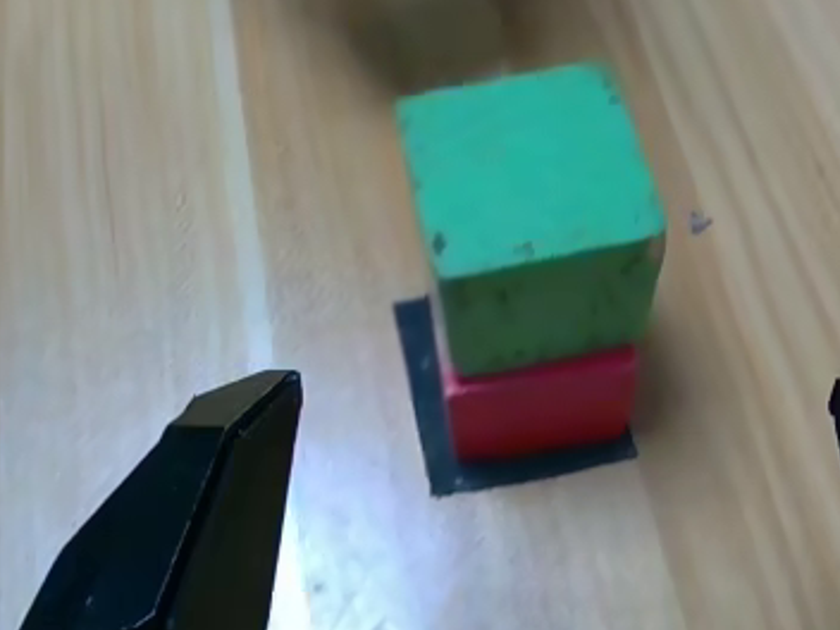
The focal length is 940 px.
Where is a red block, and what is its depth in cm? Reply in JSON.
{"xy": [561, 404], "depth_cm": 20.8}
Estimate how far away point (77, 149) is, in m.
0.270
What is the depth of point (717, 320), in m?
0.238
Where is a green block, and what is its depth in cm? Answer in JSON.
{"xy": [540, 213], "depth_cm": 17.1}
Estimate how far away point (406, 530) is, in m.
0.220
